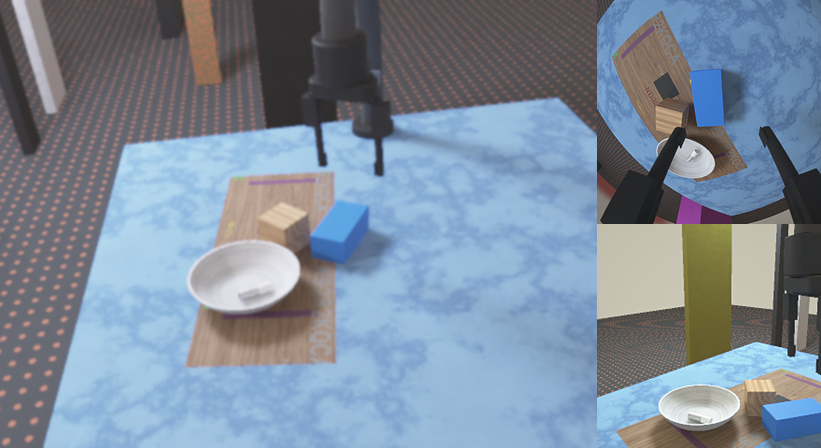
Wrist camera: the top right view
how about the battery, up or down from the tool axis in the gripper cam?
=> Down.
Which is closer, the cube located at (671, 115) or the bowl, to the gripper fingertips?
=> Looks like the cube.
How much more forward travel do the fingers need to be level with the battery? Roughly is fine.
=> That'd be 5 inches.
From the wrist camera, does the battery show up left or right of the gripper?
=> Left, judging by the image.
